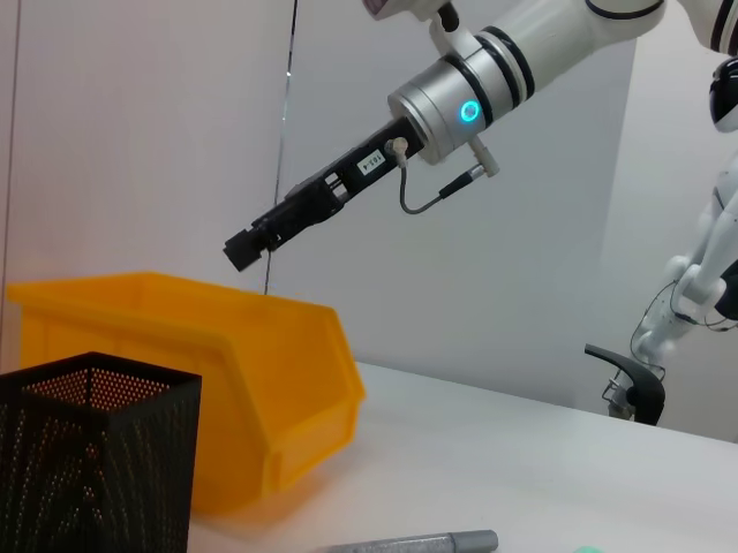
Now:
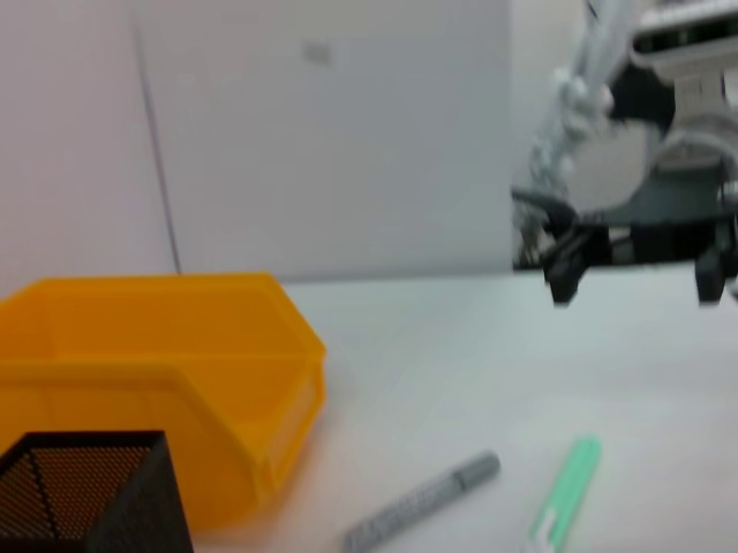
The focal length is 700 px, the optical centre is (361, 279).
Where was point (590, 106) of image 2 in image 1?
[703, 294]
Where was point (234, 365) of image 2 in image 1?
[280, 386]
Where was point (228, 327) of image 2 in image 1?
[285, 350]
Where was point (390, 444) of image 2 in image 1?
[400, 498]
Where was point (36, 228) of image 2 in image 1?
[155, 238]
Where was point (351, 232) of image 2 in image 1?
[425, 326]
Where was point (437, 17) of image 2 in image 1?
[552, 153]
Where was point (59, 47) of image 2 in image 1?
[222, 102]
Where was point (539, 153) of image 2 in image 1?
[642, 333]
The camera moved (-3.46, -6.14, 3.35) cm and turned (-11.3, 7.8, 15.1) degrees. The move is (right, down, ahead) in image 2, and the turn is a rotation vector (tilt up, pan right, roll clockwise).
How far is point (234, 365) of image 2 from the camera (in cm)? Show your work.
In image 1: (280, 386)
Lens distortion: small
With the camera's turn undone = (280, 386) rotated by (11.3, -7.8, -15.1) degrees = (197, 280)
Parallax in y = 280 - 365 = -85 px
Pixels from centre = 280 - 279 = 1 px
Depth = (focal length · move down - pixels from centre · move ahead) / parallax = (700 · (-6.14) - 1 · 3.35) / (-85) = (-4298 - 3.35) / (-85) = -4301.35 / (-85) = 50.6 cm
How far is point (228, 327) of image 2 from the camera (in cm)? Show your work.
In image 1: (285, 350)
Lens distortion: small
With the camera's turn undone = (285, 350) rotated by (11.3, -7.8, -15.1) degrees = (191, 243)
Parallax in y = 243 - 327 = -84 px
Pixels from centre = 243 - 279 = -36 px
Depth = (focal length · move down - pixels from centre · move ahead) / parallax = (700 · (-6.14) - (-36) · 3.35) / (-84) = (-4298 - (-120.6)) / (-84) = -4177.4 / (-84) = 49.7 cm
